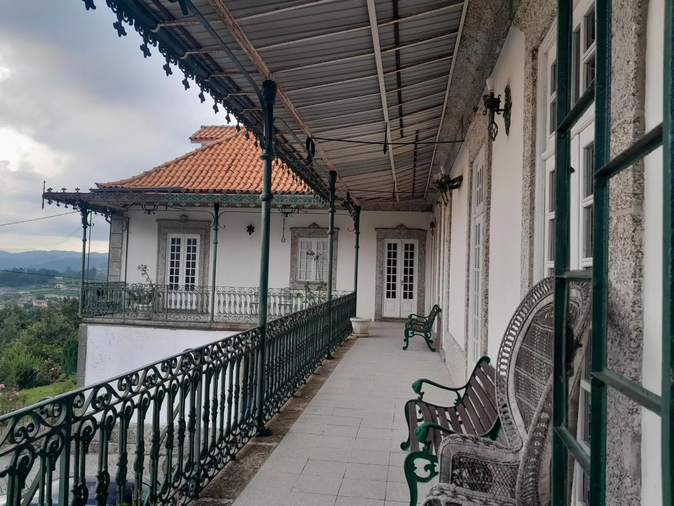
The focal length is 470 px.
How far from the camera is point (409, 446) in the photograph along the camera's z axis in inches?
141

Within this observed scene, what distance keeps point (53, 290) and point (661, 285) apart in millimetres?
21207

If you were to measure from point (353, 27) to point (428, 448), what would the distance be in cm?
274

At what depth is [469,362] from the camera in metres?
4.92

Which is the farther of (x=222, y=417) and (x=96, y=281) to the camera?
(x=96, y=281)

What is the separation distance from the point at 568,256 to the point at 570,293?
0.26m

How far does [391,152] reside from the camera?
22.5ft

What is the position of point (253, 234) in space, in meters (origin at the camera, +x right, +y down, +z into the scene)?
(-2.45, -0.55, 13.80)

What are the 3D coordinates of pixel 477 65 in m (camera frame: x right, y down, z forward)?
(1.29, -1.72, 4.34)

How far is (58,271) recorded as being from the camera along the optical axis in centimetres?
2162

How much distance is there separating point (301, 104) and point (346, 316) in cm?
588

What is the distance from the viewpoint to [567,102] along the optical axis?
4.38 ft

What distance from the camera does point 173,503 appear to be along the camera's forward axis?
100.0 inches

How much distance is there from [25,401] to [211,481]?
1196 centimetres

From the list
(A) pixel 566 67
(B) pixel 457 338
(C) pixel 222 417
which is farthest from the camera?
(B) pixel 457 338

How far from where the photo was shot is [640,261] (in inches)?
48.3

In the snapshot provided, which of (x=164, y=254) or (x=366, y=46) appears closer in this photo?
(x=366, y=46)

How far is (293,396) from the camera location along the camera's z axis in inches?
203

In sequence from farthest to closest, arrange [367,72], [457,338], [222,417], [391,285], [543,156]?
[391,285] > [457,338] > [367,72] > [222,417] > [543,156]

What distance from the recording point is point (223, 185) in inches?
483

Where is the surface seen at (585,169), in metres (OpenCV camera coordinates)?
(1.04, -0.35, 1.98)

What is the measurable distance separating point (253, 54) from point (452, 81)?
2.23 meters

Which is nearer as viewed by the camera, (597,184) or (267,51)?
(597,184)
